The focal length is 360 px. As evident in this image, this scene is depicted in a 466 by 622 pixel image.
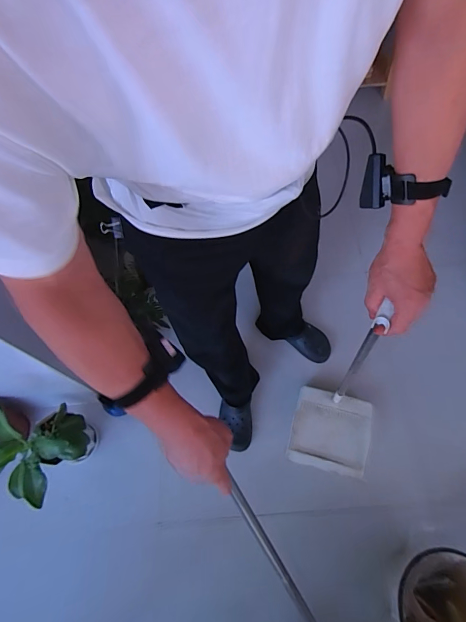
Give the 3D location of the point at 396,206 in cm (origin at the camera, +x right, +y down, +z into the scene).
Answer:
(20.4, -13.2, 43.2)

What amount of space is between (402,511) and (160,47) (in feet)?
4.297

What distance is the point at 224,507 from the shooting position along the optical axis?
127.3 centimetres

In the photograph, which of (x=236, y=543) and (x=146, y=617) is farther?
(x=236, y=543)

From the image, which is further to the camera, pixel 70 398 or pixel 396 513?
pixel 70 398

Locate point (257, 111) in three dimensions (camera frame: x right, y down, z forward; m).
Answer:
(0.019, -0.154, 0.264)

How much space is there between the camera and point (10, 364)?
1.255 m

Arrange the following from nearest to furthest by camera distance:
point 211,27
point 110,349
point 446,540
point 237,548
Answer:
point 211,27
point 110,349
point 446,540
point 237,548

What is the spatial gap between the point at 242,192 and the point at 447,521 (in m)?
1.171

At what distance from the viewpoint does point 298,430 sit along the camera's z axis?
1200mm

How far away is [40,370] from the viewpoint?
1.276 metres

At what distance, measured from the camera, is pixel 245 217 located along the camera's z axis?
19.94 inches

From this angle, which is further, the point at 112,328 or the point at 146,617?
the point at 146,617

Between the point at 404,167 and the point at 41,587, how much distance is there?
1789mm

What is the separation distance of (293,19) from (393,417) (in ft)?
4.231

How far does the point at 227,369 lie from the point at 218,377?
0.412 feet

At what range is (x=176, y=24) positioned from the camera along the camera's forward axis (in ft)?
0.597

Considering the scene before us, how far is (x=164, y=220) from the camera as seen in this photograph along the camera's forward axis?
511mm

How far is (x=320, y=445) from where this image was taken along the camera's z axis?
1.176 meters

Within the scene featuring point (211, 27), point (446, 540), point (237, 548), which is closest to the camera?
point (211, 27)

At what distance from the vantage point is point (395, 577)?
3.381 feet

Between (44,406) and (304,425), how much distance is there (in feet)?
2.785

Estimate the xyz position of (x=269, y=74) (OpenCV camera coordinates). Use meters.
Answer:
(0.026, -0.166, 0.238)
